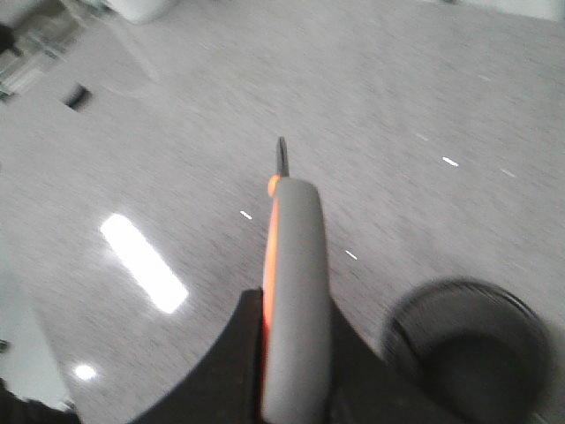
Report the depth value at the scissors at pixel column 296, row 300. Use cm.
7.3 cm from the camera.
Between pixel column 261, row 61 and pixel column 136, row 88, which is further from where the shot was taken?
Pixel column 136, row 88 is deeper.
Need the closer of pixel column 547, row 352 and pixel column 244, row 283 to the camera.
Pixel column 547, row 352 is in front.
Compute the depth of pixel column 201, row 177 in camera coordinates. Use cm.
Pixel column 201, row 177 sits about 55.4 cm away.
